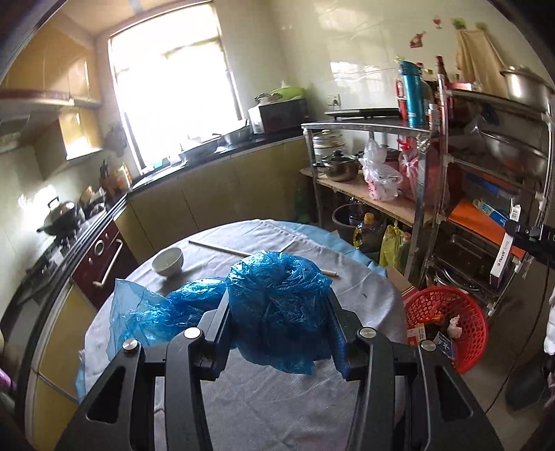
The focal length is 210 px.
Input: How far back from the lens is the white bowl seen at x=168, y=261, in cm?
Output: 62.2 centimetres or so.
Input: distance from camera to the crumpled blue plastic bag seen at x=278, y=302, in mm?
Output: It's roughly 94 millimetres from the lens.
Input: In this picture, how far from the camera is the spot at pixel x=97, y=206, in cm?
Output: The depth is 117.4 centimetres.
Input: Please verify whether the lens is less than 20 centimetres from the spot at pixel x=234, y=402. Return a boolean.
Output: False
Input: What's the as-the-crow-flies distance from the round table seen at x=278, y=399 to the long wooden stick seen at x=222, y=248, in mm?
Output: Estimated: 491 millimetres.
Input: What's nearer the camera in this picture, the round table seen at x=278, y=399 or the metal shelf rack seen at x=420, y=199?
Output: The round table is closer to the camera.
